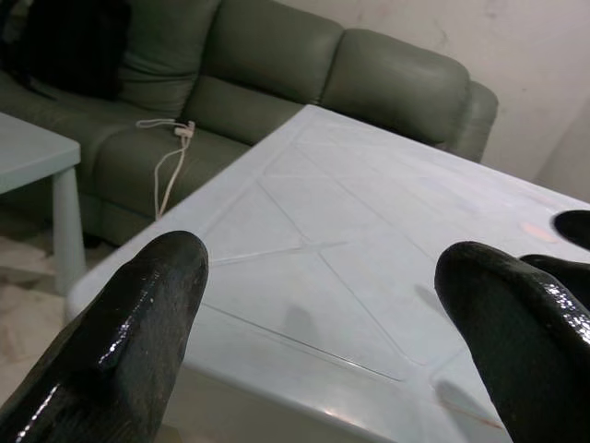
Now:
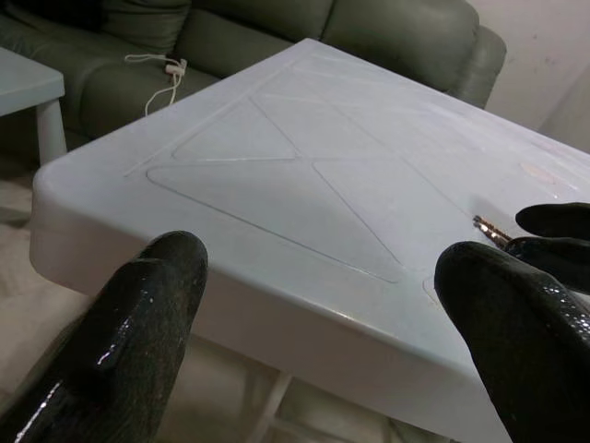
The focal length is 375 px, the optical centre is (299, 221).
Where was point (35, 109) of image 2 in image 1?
[51, 177]
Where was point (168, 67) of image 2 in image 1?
[177, 130]
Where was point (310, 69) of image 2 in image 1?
[312, 140]
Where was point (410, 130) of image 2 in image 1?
[410, 199]
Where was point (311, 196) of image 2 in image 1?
[318, 288]
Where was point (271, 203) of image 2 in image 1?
[281, 301]
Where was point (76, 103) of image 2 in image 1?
[90, 168]
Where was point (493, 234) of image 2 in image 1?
hidden
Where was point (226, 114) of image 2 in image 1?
[236, 204]
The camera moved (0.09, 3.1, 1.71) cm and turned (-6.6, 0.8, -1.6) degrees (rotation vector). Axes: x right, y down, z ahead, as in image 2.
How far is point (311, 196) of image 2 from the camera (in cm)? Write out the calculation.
Match in image 1: (318, 288)
Lens distortion: small
With the camera's turn undone = (318, 288) rotated by (6.6, -0.8, 1.6) degrees = (311, 245)
Disparity in y = 245 − 196 = 49 px
Pixels from centre = 245 − 221 = 24 px
Depth = (focal length × move down − pixels from centre × move ahead) / disparity = (375 × 3.1 − 24 × 1.71) / 49 = (1162.5 − 41.04) / 49 = 1121.46 / 49 = 22.9 cm
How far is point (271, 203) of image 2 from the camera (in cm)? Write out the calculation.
Match in image 1: (281, 301)
Lens distortion: small
With the camera's turn undone = (281, 301) rotated by (6.6, -0.8, 1.6) degrees = (275, 256)
Disparity in y = 256 − 203 = 53 px
Pixels from centre = 256 − 221 = 35 px
Depth = (focal length × move down − pixels from centre × move ahead) / disparity = (375 × 3.1 − 35 × 1.71) / 53 = (1162.5 − 59.85) / 53 = 1102.65 / 53 = 20.8 cm
